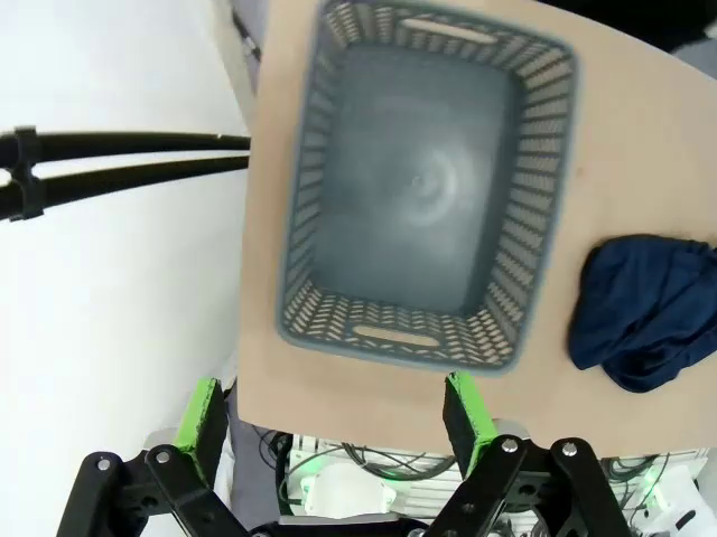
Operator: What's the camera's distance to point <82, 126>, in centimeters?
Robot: 54.4 cm
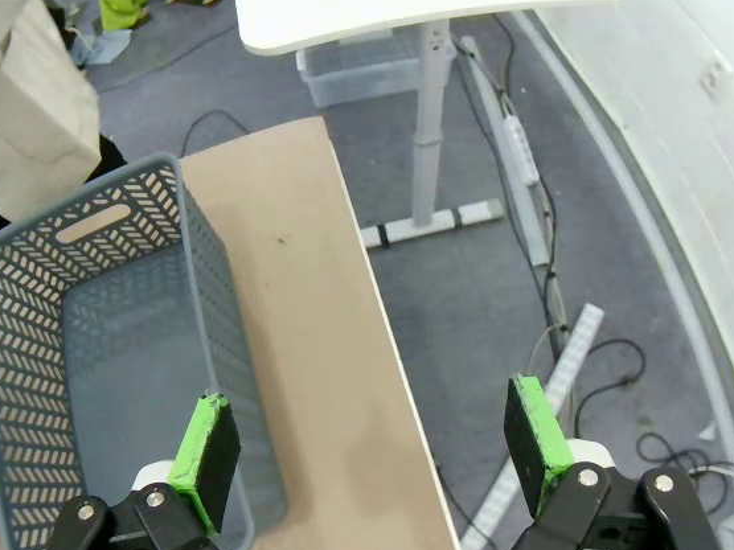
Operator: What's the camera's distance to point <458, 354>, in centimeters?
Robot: 129.3 cm
